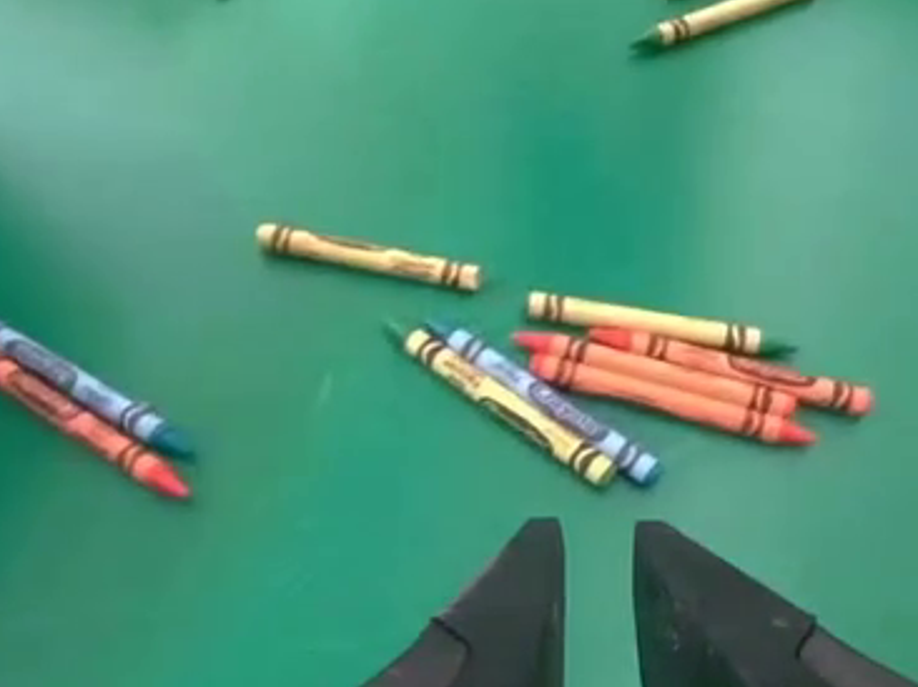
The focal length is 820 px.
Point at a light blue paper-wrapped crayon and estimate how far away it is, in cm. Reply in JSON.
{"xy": [71, 379], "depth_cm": 25.4}
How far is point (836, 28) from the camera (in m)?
0.337
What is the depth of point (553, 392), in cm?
26.0
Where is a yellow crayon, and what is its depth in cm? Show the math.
Location: (287, 241)
Endpoints: (256, 235), (480, 280)
Size in the image = sqrt((480 - 256)**2 + (280 - 235)**2) = 228 px
Actual size ~ 7.9 cm
Depth = focal length * actual size / size in the image = 820 * 7.9 / 228 = 28.4 cm
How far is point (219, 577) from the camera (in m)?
0.235
